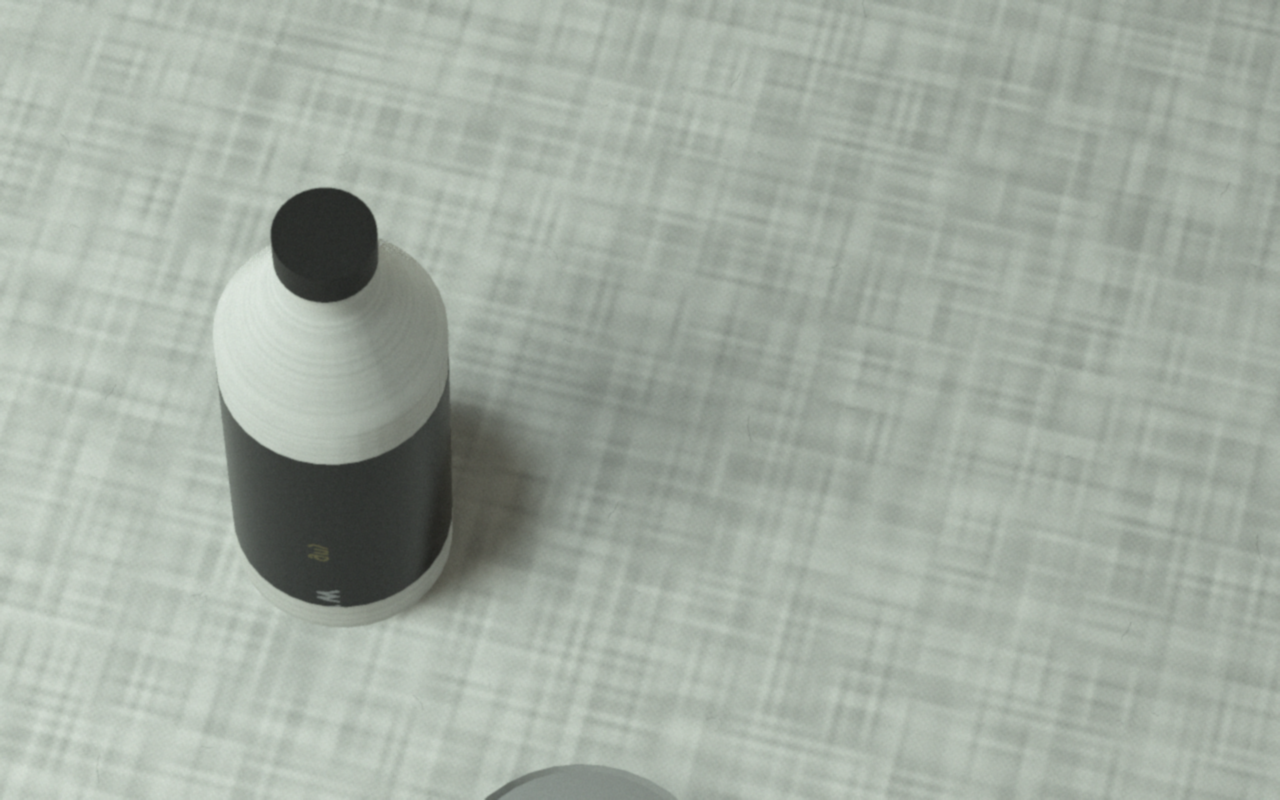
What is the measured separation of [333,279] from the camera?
1.319m

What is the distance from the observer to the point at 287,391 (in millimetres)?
1354

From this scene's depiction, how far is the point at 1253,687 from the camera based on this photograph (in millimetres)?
1472

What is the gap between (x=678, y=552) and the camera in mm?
1489

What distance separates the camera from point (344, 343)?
134.4 cm

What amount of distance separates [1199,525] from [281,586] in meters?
0.290

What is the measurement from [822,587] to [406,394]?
0.185 metres

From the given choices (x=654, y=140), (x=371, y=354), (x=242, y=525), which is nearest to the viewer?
(x=371, y=354)

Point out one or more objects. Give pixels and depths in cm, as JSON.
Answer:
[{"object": "bottle", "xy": [336, 416], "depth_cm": 135.6}]

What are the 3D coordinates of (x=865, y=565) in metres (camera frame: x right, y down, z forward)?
(0.071, 0.052, 1.488)

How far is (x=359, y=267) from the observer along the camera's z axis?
132.0cm

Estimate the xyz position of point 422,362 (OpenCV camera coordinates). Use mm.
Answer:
(-63, -11, 1363)

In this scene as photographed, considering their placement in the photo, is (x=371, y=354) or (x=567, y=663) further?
(x=567, y=663)

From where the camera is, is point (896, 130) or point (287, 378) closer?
point (287, 378)

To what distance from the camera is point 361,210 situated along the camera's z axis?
4.360 ft

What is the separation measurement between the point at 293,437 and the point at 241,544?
11.0 centimetres

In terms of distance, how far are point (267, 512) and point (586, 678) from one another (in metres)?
0.120

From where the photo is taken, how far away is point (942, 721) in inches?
57.64
